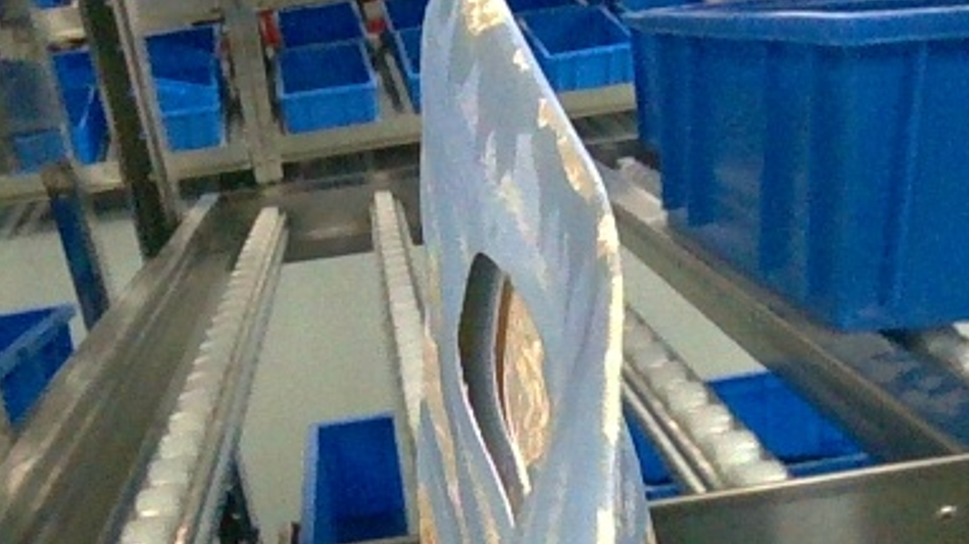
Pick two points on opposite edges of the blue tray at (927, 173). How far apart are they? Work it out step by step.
True size ~ 17.9 cm
Endpoints: (920, 9), (935, 323)
Size in the image = sqrt((935 - 920)**2 + (323 - 9)**2) = 314 px
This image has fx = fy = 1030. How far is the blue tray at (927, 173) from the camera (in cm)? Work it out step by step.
Depth = focal length * true size / size in the image = 1030 * 17.9 / 314 = 58.7 cm
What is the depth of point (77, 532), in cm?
55.0
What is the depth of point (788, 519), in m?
0.441
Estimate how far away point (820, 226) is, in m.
0.588
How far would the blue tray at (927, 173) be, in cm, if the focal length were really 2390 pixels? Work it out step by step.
Depth = focal length * true size / size in the image = 2390 * 17.9 / 314 = 136.2 cm
